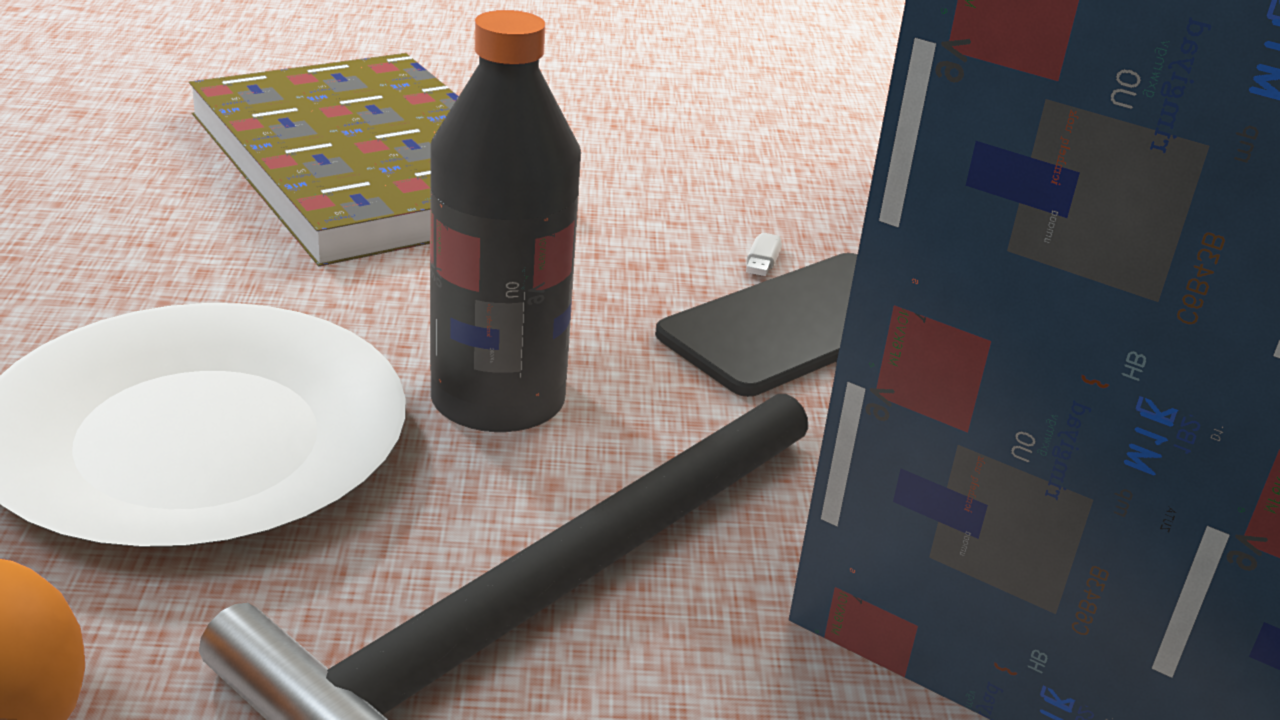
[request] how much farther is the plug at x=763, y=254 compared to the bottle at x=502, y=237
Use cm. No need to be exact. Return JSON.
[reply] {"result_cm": 21}
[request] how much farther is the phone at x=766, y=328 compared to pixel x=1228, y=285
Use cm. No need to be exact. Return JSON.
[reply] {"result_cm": 34}
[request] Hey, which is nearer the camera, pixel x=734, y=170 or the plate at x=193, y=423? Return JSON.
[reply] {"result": "plate at x=193, y=423"}
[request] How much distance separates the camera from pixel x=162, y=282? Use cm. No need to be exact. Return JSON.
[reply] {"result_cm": 76}
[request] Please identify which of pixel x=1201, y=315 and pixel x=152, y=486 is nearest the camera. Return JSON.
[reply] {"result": "pixel x=1201, y=315"}
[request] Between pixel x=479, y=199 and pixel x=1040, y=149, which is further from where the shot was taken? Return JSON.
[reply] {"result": "pixel x=479, y=199"}
